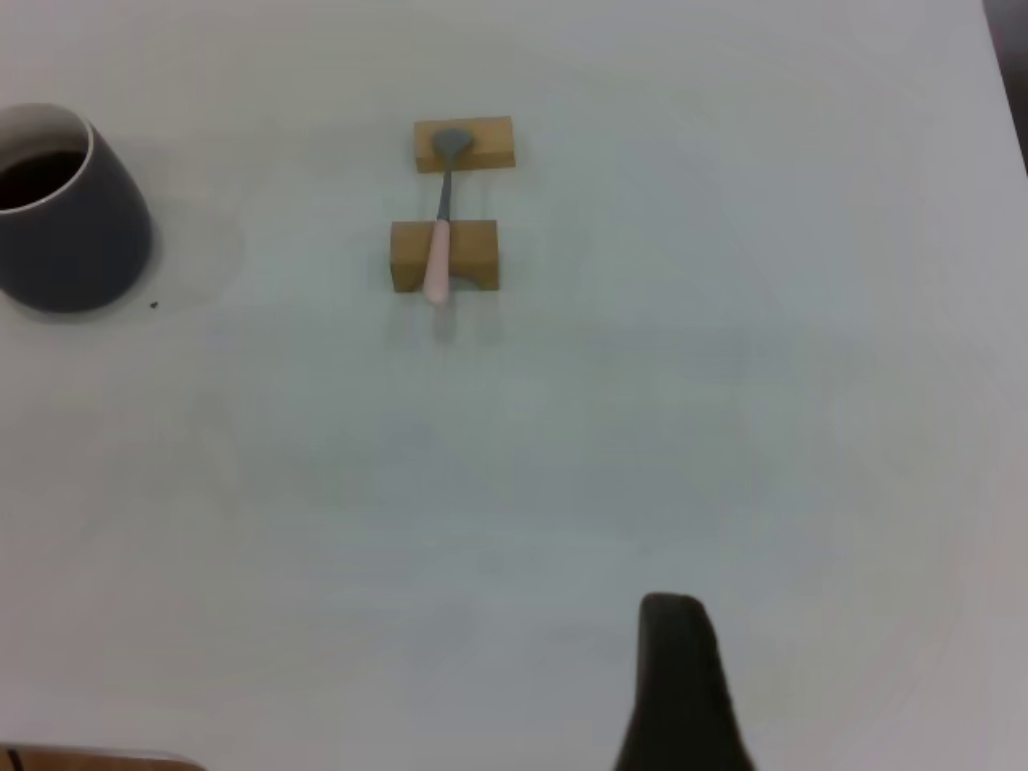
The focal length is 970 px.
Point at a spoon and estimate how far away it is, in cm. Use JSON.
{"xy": [439, 243], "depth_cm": 50.0}
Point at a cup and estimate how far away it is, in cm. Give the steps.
Position in the image: (66, 225)
Edge pixels: (77, 116), (77, 312)
Apparent span = 312 − 116 = 196 px
Actual span ≈ 9.9 cm
Depth = focal length × actual span / apparent span = 970 × 9.9 / 196 = 49.0 cm
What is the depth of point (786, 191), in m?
0.550
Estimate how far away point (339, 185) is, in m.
0.554
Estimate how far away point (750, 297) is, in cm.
51.5
